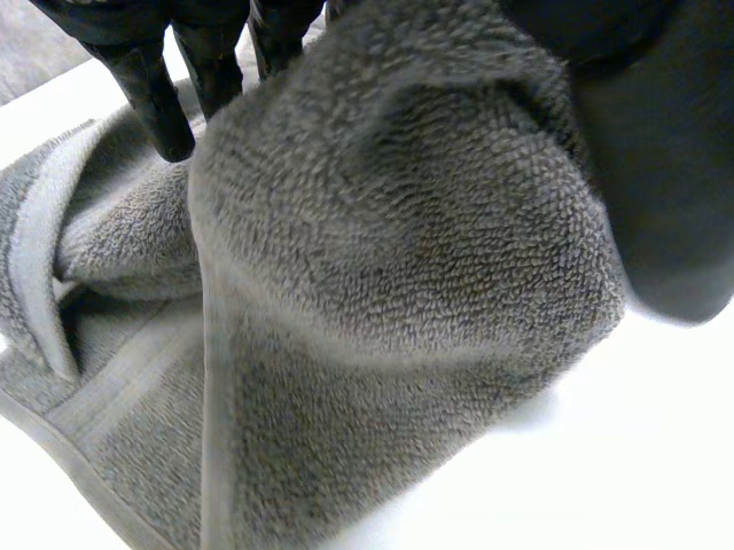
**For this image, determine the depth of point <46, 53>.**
It's roughly 582 mm from the lens.

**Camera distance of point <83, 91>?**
Somewhere near 537 mm.

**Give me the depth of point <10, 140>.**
Depth: 476 mm.

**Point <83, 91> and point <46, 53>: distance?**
Best guess: 111 mm.

